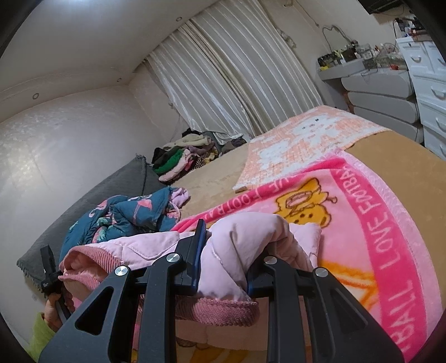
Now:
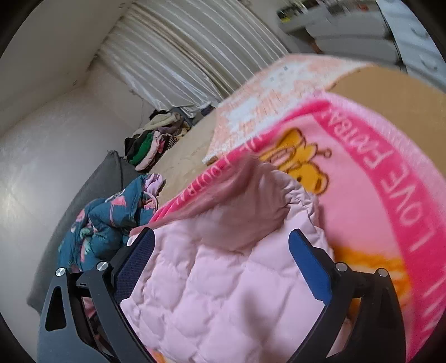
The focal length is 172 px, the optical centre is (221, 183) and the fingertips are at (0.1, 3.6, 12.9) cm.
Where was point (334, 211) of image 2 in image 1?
[331, 238]
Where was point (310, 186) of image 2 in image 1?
[318, 221]
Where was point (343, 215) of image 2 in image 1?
[337, 242]
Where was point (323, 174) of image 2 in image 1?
[328, 214]
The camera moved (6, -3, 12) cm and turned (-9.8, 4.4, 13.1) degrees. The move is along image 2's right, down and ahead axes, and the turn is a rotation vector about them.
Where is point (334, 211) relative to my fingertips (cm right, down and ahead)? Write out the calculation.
In image 1: (331, 238)
Lens distortion: too large to triangulate
Estimated depth ~ 22.3 cm
Right of the camera ~ 17.5 cm
Down from the camera ~ 4.3 cm
Offset = (right, down, depth) - fingertips = (17.5, 4.3, 22.3) - (0.1, 3.6, 12.9) = (17.4, 0.7, 9.4) cm
If I closed now, would that point be between the fingertips? no
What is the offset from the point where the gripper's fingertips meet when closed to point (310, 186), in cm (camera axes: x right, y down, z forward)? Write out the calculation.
In image 1: (318, 221)
Lens distortion: too large to triangulate
Estimated depth ~ 28.5 cm
Right of the camera ~ 16.4 cm
Down from the camera ~ 0.6 cm
Offset = (right, down, depth) - fingertips = (16.4, 0.6, 28.5) - (0.1, 3.6, 12.9) = (16.3, -3.0, 15.6) cm
If I closed now, would that point be between the fingertips? no
